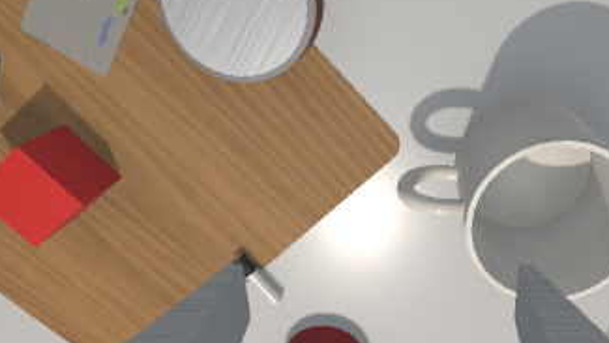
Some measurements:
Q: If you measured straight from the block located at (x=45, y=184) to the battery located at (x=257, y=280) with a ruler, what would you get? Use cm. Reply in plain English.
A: It's about 14.1 cm.
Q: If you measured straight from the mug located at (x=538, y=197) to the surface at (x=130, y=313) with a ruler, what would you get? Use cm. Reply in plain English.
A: It's about 31.4 cm.
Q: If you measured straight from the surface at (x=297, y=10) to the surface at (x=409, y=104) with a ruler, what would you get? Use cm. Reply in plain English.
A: It's about 9.1 cm.
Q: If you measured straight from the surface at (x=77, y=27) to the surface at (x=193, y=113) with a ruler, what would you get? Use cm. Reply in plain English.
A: It's about 8.1 cm.
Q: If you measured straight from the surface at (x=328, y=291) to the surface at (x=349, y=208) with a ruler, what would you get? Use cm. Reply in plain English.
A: It's about 7.0 cm.
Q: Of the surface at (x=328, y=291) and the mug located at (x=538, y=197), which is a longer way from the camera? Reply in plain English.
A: The surface at (x=328, y=291) is further.
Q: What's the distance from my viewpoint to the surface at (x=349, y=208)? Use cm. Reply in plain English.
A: Depth: 37.5 cm.
